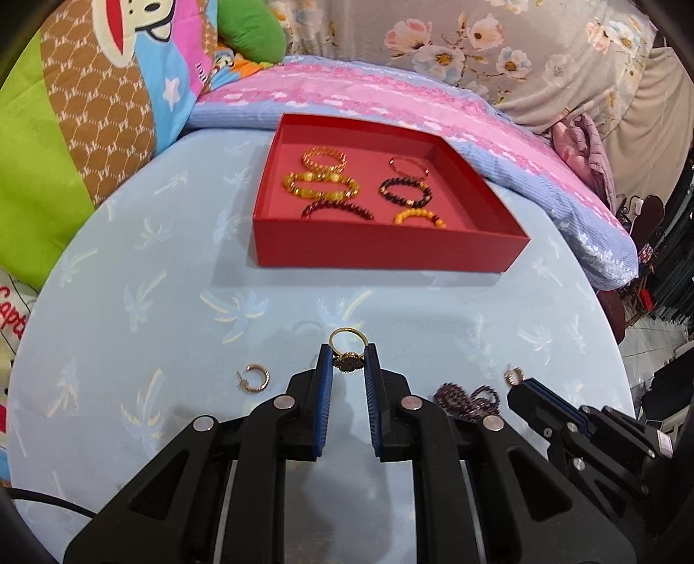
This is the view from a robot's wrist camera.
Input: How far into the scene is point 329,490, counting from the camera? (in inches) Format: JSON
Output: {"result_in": 4.5}
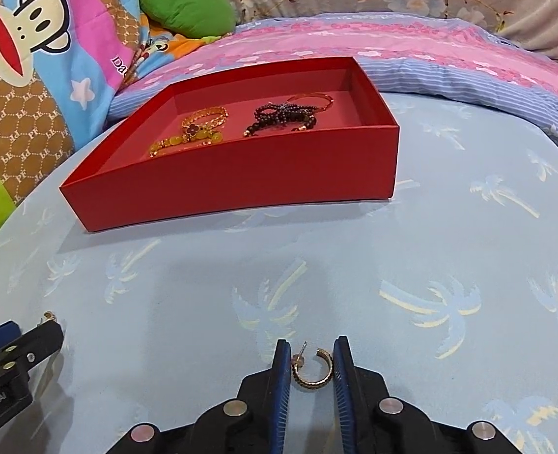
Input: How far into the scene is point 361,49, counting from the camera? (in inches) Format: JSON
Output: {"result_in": 17.3}
